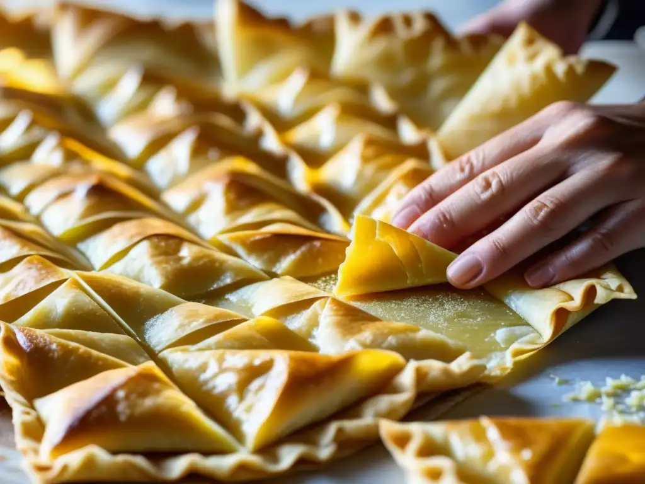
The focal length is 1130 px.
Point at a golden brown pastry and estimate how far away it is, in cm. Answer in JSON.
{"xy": [278, 386], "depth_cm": 42.8}
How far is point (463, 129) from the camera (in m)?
0.64
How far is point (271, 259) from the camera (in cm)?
53.7
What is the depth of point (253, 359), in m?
0.44
